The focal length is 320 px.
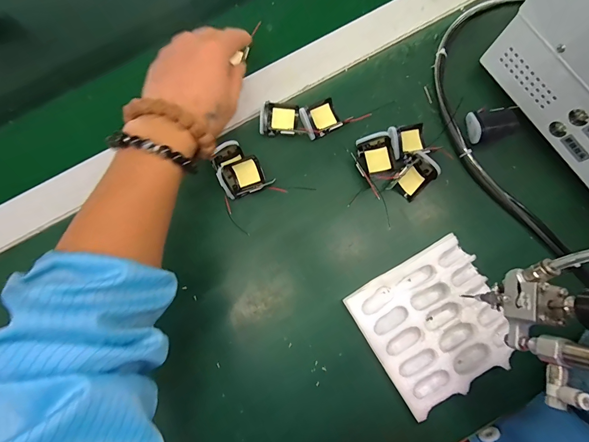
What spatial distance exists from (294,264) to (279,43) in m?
0.284

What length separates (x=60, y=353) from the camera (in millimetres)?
179

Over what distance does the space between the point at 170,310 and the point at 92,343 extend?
0.479 ft

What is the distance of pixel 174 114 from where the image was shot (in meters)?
0.255

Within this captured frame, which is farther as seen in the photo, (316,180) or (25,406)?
(316,180)

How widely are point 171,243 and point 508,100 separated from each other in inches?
15.67

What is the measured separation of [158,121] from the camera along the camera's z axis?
0.256m

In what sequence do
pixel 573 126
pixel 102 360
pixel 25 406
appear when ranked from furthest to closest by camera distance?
pixel 573 126 → pixel 102 360 → pixel 25 406

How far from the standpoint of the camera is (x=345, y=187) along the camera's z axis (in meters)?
0.352

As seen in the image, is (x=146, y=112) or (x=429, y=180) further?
(x=429, y=180)

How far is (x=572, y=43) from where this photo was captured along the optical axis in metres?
0.270

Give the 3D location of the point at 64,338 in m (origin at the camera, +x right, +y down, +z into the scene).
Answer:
(-0.129, 0.066, 0.181)

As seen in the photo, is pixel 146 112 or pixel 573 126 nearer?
pixel 146 112

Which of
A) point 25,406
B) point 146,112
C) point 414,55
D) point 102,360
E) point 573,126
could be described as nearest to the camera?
point 25,406

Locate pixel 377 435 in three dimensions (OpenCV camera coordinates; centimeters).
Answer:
(8.2, 21.1, 31.6)

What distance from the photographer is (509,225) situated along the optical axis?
1.126ft

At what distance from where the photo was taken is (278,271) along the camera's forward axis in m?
0.344

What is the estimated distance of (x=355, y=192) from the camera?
0.351m

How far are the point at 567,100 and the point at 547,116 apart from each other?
2.7cm

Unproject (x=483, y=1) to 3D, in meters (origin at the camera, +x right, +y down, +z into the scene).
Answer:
(0.227, -0.264, 0.387)

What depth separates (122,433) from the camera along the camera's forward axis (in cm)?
18.2

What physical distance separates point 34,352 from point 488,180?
15.89 inches

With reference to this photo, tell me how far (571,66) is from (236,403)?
0.441 m
